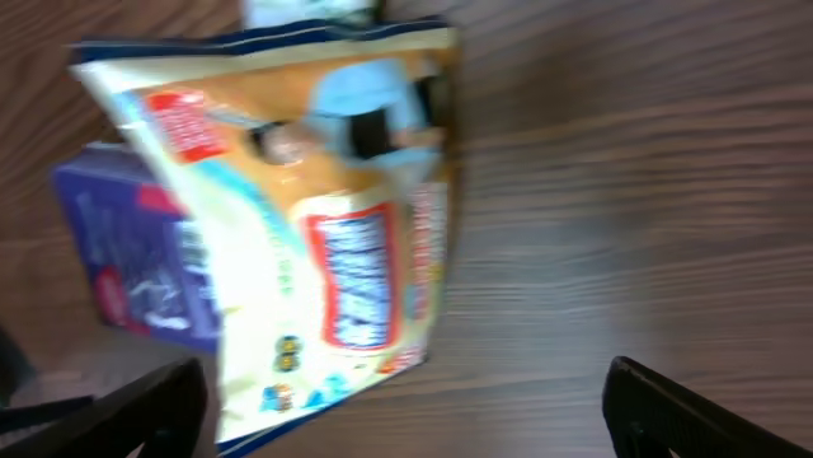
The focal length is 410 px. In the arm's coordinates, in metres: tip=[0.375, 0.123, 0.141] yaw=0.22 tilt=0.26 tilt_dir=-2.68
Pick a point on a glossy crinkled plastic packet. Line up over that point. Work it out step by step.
Glossy crinkled plastic packet: pixel (283, 120)
Where the gripper would land: (475, 165)
Offset right in the image ≈ -0.062 m
Offset up in the image ≈ 0.040 m
Image right, in the arm's axes = (cos(yaw), sin(yaw)) = (cos(0.22), sin(0.22)) = (0.976, 0.218)
Image up, in the arm's axes = (-sin(yaw), cos(yaw)) = (-0.218, 0.976)
Move = offset right × image right + offset up × image up = -0.062 × (0.976, 0.218) + 0.040 × (-0.218, 0.976) = (-0.069, 0.026) m
New position = tip + move = (0.375, 0.123) + (-0.069, 0.026) = (0.306, 0.149) m
Distance to move = √((-0.069)² + 0.026²) = 0.074 m
Lined up before moving (within 0.02 m)? 0.074 ≥ 0.02, so no
